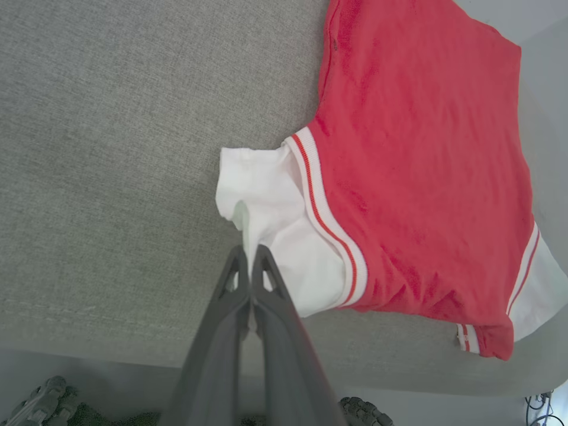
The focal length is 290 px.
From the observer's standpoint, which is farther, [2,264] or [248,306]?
[2,264]

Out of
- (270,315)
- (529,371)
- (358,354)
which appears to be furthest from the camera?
(529,371)

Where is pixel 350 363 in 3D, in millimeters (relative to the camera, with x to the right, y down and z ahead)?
(50, 115, 229)

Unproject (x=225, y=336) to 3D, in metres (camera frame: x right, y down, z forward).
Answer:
(-0.013, 0.028, 0.066)

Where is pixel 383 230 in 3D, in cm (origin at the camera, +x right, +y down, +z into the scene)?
(7.0, 1.2, 21.5)

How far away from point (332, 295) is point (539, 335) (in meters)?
0.379

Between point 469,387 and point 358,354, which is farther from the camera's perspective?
point 469,387

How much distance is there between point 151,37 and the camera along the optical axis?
148 mm

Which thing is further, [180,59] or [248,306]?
[180,59]

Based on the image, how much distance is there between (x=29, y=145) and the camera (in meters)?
0.122

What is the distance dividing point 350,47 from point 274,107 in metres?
0.079

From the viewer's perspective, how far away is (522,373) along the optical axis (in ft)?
1.196

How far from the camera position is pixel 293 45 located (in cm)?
19.5

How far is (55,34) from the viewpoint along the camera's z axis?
126mm

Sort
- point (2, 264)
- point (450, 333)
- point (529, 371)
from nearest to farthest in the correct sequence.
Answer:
point (2, 264), point (450, 333), point (529, 371)

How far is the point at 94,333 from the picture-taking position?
0.140 metres

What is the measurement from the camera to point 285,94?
18.9 centimetres

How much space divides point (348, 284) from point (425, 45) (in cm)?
22.4

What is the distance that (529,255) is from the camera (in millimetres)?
322

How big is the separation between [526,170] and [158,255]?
37.5 centimetres

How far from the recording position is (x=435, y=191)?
0.823 feet

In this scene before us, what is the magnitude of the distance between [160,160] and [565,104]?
0.682 m

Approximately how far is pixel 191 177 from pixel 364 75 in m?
0.149
